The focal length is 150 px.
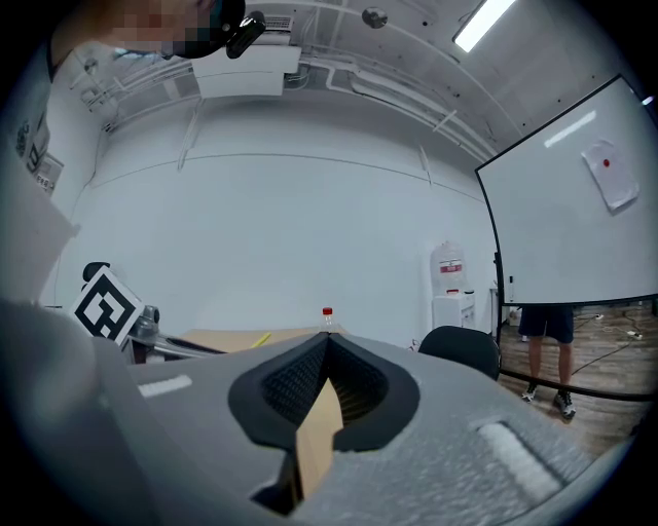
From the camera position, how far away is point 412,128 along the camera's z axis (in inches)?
63.13

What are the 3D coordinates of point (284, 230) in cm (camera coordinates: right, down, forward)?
(-31.0, -19.9, 103.1)

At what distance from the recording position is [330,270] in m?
1.07

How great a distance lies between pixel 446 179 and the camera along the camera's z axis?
5.167ft

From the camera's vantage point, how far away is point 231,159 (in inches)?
39.52

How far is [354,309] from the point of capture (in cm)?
106.9

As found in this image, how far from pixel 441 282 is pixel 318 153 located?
5.064 feet

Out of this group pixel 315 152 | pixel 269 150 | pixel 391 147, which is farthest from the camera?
pixel 391 147

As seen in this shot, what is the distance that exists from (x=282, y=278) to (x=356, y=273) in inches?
20.36

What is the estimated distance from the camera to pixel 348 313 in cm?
105.4

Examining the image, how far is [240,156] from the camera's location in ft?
3.36

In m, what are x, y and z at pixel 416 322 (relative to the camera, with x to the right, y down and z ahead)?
(0.749, 0.536, 1.180)

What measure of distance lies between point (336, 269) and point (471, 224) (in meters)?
1.93

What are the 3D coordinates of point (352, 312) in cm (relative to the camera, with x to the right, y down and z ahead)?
(16.0, 37.7, 106.2)

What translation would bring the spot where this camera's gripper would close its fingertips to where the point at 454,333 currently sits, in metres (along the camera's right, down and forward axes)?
(0.595, 0.294, 0.466)

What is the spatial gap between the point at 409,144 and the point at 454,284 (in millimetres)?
1664

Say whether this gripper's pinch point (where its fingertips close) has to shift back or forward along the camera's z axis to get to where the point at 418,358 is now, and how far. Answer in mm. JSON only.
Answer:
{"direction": "back", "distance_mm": 41}

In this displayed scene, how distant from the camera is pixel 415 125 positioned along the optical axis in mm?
1642

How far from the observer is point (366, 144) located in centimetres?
133.2

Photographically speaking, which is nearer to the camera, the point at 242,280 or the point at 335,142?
the point at 242,280

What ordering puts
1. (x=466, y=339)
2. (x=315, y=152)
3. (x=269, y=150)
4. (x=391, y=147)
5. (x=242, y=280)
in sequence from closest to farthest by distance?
(x=466, y=339), (x=242, y=280), (x=269, y=150), (x=315, y=152), (x=391, y=147)

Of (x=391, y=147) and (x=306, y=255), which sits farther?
(x=391, y=147)

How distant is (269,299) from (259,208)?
0.63 metres

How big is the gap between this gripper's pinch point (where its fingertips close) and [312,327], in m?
0.97

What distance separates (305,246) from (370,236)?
505 mm

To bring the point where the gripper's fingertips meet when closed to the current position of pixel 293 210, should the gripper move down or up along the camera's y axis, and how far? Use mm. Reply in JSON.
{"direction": "up", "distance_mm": 408}

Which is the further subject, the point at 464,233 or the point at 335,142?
the point at 464,233
